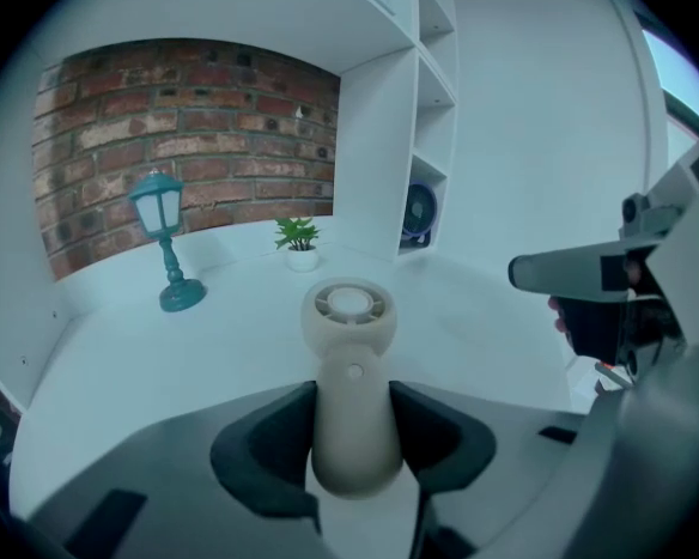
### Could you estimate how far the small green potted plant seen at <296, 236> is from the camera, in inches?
The depth is 12.5 inches.

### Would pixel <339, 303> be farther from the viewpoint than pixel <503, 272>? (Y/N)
N

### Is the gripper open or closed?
Partly open, closed around an object.

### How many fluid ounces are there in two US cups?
There are 16 US fluid ounces in two US cups.

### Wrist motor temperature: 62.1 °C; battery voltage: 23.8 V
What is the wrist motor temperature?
The wrist motor temperature is 62.1 °C.

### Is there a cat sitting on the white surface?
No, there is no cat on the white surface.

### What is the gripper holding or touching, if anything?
It is holding a beige handheld object with a round, vented head.

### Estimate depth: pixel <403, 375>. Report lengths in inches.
I'd say 6.1 inches.

